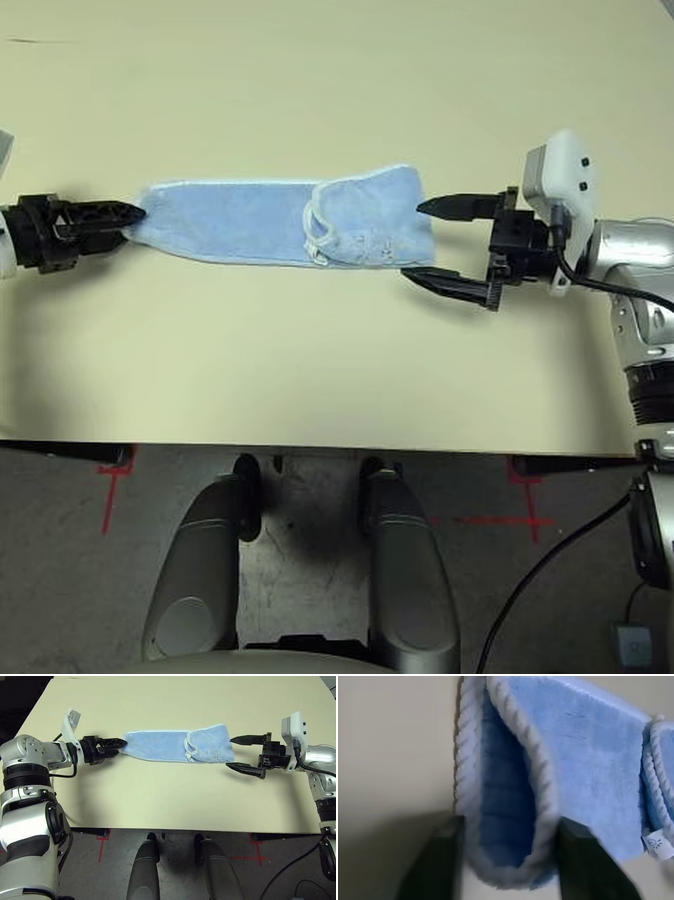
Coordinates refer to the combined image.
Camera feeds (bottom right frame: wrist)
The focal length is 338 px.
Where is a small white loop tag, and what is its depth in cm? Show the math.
Pixel: (657, 846)
Edge pixels: (648, 833), (669, 859)
Size in the image = sqrt((669 - 648)^2 + (859 - 833)^2) = 33 px
Actual size: about 2.4 cm
Distance from the camera = focal length * actual size / size in the image = 338 * 2.4 / 33 = 24.6 cm
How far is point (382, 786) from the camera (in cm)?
11.6
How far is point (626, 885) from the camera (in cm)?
7.7
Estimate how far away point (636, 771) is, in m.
0.248
